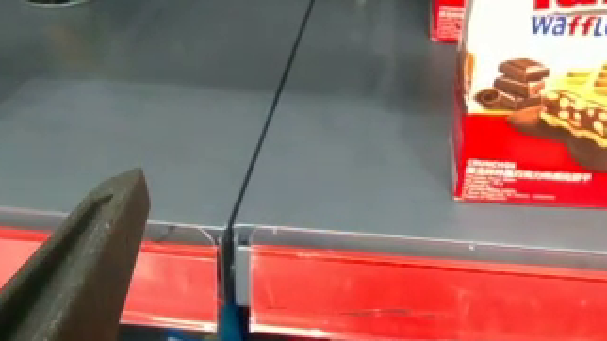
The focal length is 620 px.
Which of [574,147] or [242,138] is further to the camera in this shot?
[242,138]

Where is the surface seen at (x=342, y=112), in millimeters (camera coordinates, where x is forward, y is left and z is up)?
(355, -23, 33)

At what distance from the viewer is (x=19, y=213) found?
0.962 ft

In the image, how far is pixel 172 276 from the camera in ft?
0.917

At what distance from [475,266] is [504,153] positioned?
2.05 inches

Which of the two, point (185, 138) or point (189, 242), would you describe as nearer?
point (189, 242)

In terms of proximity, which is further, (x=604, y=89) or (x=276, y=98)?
(x=276, y=98)

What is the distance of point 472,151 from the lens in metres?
0.273

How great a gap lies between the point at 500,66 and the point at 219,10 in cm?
26.9

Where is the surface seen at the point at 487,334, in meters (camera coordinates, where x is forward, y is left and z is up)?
(0.263, -0.081, -0.072)

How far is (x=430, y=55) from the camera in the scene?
40.2cm

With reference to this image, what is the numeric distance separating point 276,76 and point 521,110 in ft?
0.566

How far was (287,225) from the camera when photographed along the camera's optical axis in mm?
280

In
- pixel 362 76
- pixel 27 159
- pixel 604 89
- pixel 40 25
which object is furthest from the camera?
pixel 40 25

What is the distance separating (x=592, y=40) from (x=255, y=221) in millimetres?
159

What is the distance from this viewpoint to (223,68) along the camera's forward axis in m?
0.396

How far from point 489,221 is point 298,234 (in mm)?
88

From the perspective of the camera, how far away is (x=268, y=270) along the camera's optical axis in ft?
0.887

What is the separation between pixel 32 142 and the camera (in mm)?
340

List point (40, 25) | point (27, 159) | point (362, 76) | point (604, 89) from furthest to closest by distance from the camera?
point (40, 25), point (362, 76), point (27, 159), point (604, 89)

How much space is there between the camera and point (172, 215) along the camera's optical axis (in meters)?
0.289

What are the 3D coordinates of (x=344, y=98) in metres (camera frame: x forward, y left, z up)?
(0.365, -0.024, 0.042)
